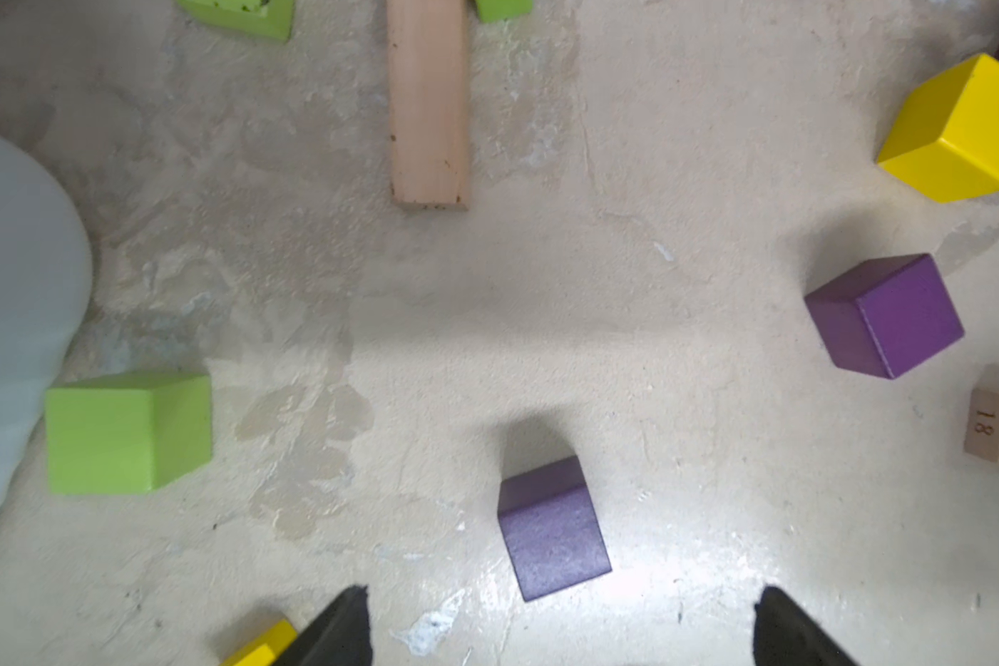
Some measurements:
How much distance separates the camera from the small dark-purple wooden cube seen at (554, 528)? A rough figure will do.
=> 15 centimeters
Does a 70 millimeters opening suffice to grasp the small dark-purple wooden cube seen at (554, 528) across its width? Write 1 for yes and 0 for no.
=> 1
